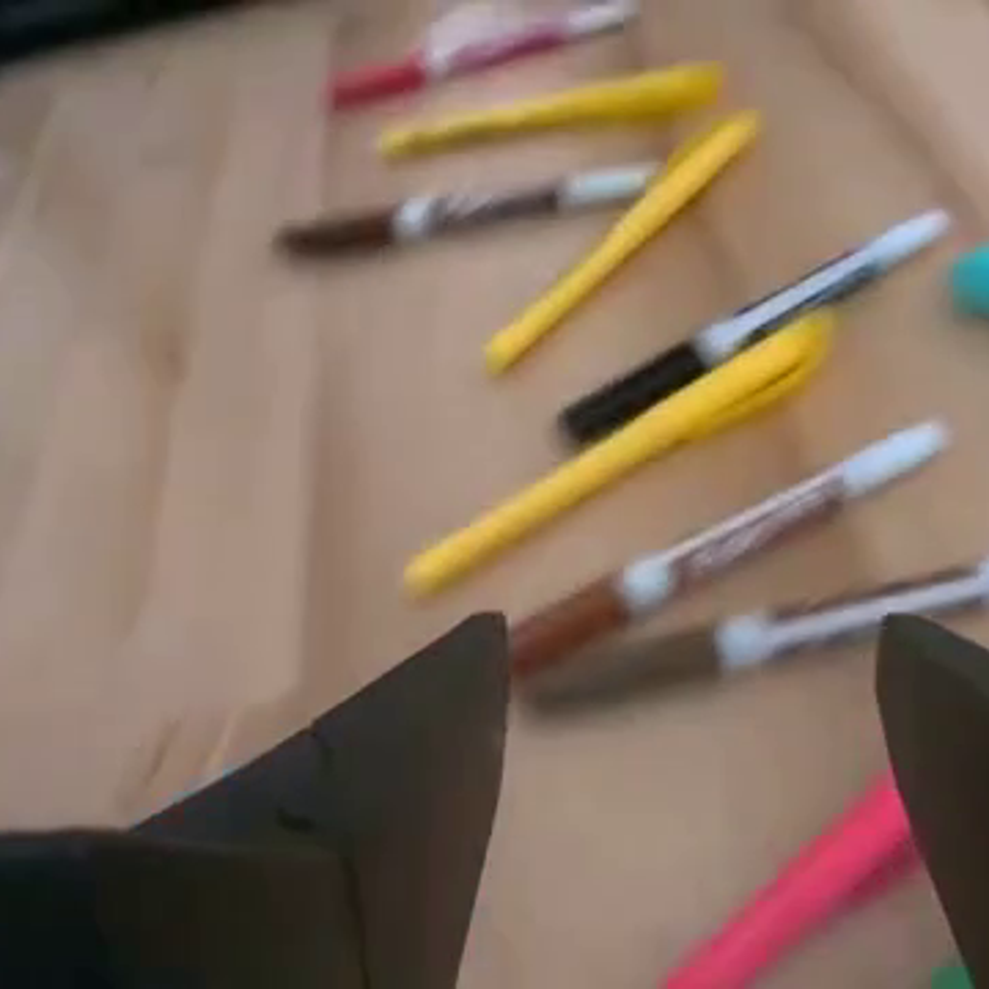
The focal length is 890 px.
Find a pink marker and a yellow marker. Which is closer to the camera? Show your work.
Pink marker: pixel (839, 869), depth ≈ 17.1 cm
Yellow marker: pixel (773, 366), depth ≈ 24.3 cm
Compare the depths: 17.1 < 24.3
Answer: pink marker
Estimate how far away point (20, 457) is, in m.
0.28
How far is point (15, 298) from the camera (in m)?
0.34
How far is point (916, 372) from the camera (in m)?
0.25
